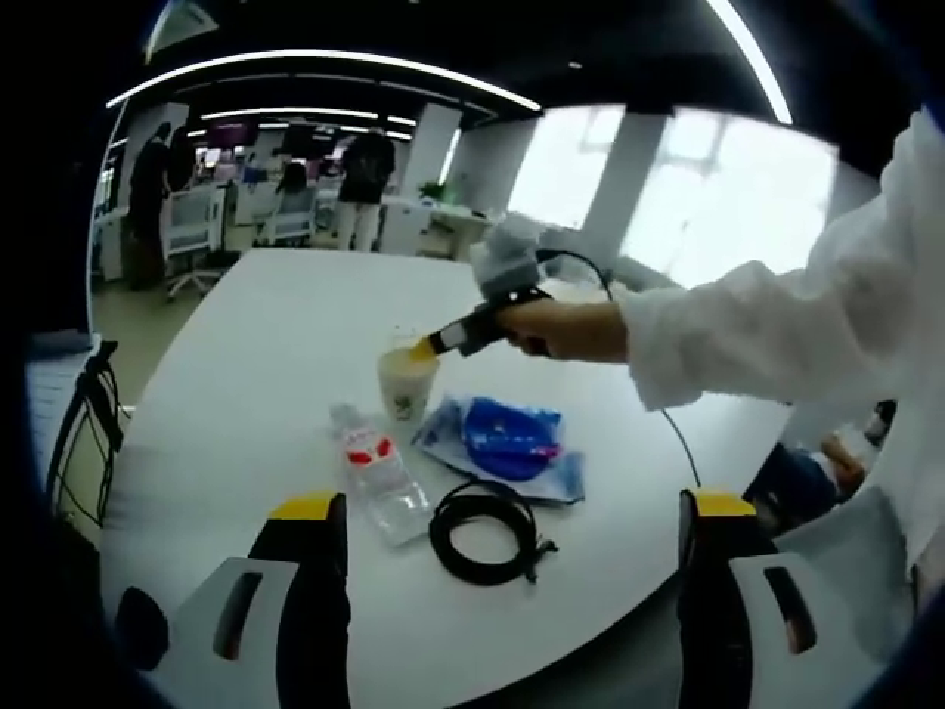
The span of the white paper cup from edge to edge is six centimetres.
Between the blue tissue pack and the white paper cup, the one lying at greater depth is the blue tissue pack.
